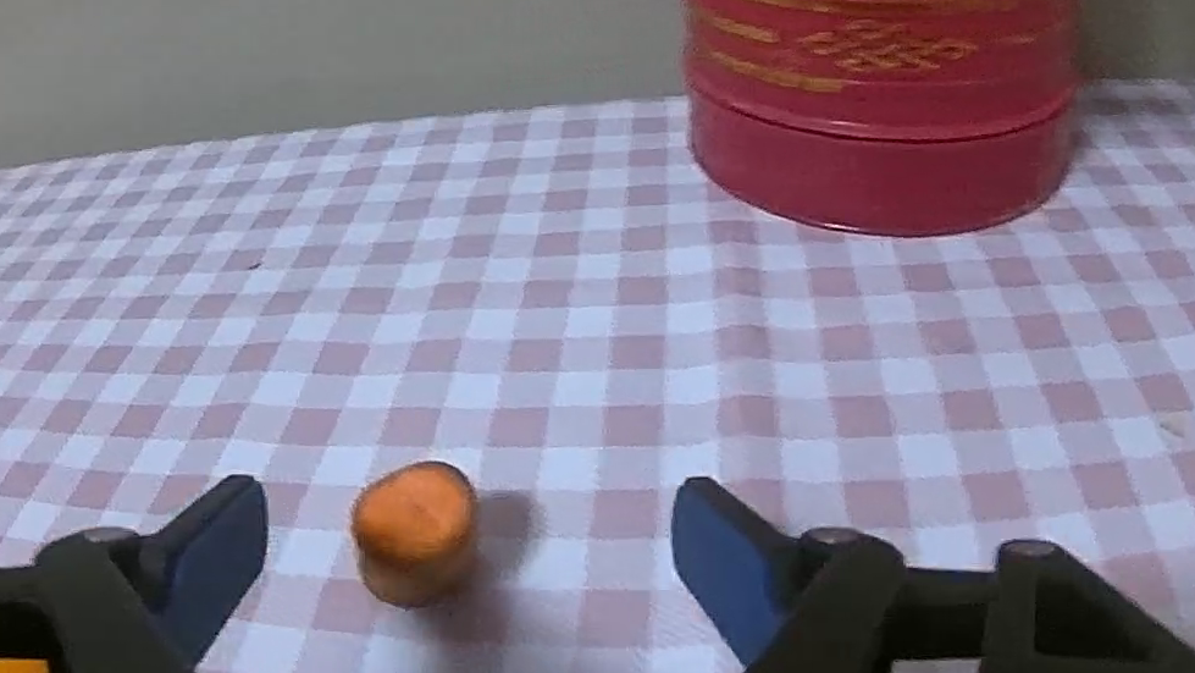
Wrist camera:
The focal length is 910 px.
Q1. How broad is the carrot stub at (x=415, y=516) in millimeters? A rough figure will do. Write numbers in words.
A1. Twenty-four millimetres.

Q2. Camera-to-carrot stub at (x=415, y=516) range in millimeters? A rough figure will do. Write numbers in words.
A2. One hundred eighty-three millimetres.

